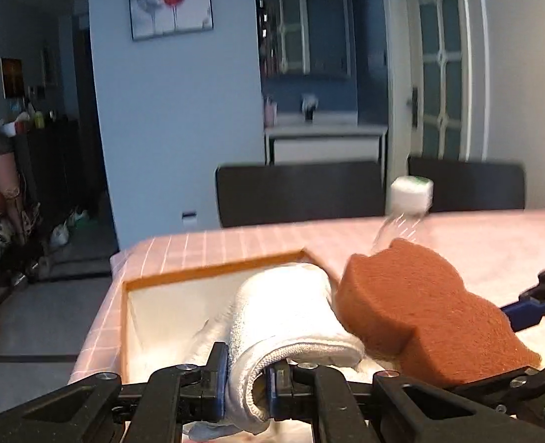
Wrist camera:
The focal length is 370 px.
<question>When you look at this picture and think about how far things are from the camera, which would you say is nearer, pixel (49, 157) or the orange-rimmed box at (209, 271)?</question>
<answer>orange-rimmed box at (209, 271)</answer>
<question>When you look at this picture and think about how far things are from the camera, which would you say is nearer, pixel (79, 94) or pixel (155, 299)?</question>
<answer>pixel (155, 299)</answer>
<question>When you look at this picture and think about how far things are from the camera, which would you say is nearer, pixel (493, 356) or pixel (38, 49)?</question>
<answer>pixel (493, 356)</answer>
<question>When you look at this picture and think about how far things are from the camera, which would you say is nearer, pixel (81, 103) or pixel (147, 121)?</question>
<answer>pixel (147, 121)</answer>
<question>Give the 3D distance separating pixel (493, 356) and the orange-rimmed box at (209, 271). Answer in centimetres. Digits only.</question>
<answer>32</answer>
